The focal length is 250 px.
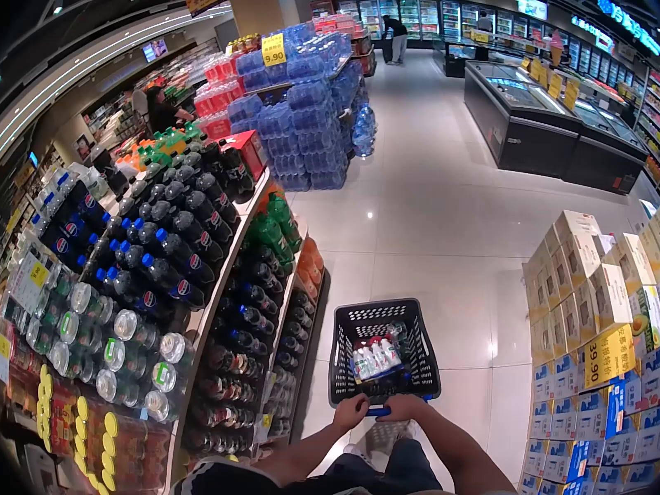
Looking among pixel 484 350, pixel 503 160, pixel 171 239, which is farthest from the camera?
pixel 503 160

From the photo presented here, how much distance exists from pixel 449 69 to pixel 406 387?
17.513 feet

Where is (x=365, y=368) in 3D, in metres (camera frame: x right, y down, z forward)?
(0.150, 0.525, 1.007)

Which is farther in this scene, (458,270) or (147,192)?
(458,270)

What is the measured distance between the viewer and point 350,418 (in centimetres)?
50.2

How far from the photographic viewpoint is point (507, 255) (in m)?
1.498

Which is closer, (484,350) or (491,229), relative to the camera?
(484,350)

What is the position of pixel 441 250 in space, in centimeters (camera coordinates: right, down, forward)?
(77.9, 2.0, 166.1)

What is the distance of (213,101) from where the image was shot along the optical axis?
183.5cm

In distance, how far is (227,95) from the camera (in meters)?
1.791

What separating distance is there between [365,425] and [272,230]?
1.100 metres

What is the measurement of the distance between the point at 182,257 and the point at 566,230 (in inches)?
64.38

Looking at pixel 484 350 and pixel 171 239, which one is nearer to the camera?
pixel 171 239

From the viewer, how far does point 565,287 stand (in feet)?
2.782

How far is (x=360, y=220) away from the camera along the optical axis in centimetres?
193.9

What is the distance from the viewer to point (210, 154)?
830mm

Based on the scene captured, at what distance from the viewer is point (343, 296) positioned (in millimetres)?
1583

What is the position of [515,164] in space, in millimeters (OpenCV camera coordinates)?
(1754, -798, 1850)

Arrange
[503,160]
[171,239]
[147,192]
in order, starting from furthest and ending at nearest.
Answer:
[503,160] → [147,192] → [171,239]

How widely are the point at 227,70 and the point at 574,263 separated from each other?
2.858 m

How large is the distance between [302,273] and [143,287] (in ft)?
2.835

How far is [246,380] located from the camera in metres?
0.813

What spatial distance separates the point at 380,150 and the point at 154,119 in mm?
2348
